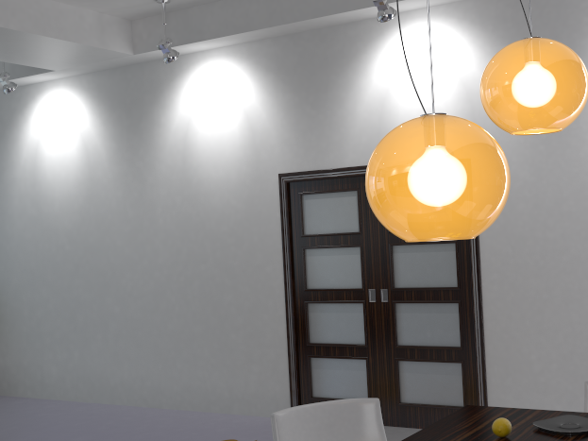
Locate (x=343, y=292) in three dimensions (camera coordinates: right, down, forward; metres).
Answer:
(0.40, 0.58, 6.75)

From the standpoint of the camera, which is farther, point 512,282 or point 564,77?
point 512,282

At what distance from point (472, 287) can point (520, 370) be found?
2.26 feet

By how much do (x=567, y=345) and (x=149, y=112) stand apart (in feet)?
14.2

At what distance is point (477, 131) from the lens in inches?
76.8

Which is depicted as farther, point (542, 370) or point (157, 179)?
point (157, 179)

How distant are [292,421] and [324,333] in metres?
3.29

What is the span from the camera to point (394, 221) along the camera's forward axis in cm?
198

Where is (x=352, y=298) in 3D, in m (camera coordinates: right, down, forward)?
(0.47, 0.63, 6.70)

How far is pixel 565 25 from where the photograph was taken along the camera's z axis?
223 inches

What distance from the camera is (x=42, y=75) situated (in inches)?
327

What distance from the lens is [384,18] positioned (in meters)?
5.80

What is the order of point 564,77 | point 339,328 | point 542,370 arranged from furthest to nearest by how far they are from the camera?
point 339,328 > point 542,370 > point 564,77

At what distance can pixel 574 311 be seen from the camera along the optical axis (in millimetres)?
5666

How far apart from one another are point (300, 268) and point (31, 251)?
329 centimetres

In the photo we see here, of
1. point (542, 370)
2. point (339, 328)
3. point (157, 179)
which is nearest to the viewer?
point (542, 370)

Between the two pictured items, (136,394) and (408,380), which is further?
(136,394)

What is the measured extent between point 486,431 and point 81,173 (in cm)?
612

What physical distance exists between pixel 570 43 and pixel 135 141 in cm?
412

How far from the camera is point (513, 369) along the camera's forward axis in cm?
592

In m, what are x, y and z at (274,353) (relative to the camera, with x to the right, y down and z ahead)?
(-0.16, 1.13, 7.12)

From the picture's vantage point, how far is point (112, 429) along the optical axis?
713 cm

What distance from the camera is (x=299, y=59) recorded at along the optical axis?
6922 mm
